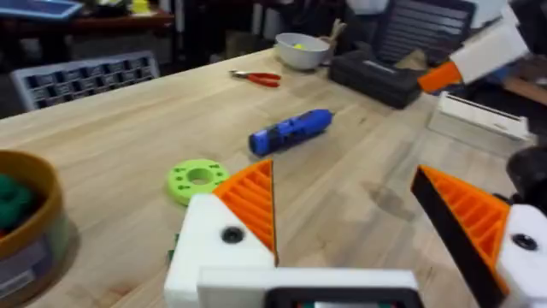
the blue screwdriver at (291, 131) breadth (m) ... 0.05
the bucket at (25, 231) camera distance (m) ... 0.26
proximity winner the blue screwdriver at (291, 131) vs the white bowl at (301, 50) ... blue screwdriver
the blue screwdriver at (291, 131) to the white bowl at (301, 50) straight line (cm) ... 37
